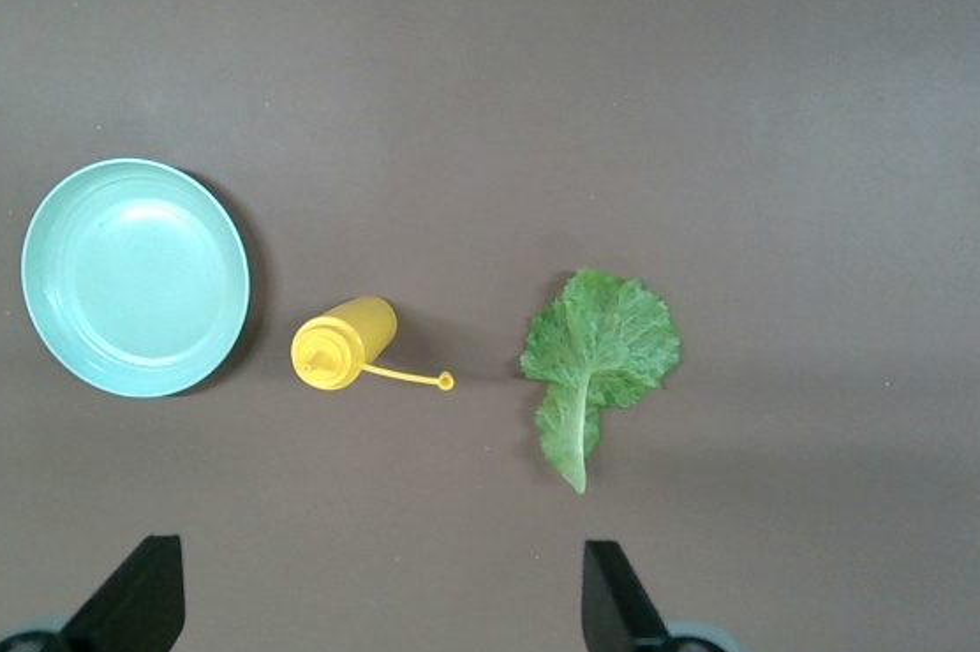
Would it be false to say the yellow squeeze bottle @ (x=337, y=348) is to the left of the lettuce leaf from the camera's view?
no

To keep a napkin apart from the yellow squeeze bottle @ (x=337, y=348), which side of the photo, right or left, should it be placed on?
right

If the camera turned away from the plate @ (x=134, y=256) by mistake, from which edge of the view would the plate @ (x=134, y=256) leave, left or right?
left

